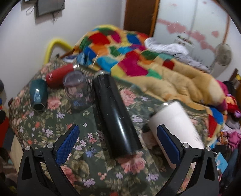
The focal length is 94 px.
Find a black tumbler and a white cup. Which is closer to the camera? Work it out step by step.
Black tumbler: at (116, 116), depth ≈ 16.3 cm
White cup: at (177, 125), depth ≈ 13.3 cm
Compare the depths: 13.3 < 16.3
Closer to the camera: white cup
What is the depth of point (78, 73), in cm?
19.7
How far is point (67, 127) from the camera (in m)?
0.205
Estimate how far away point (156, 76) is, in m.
0.473
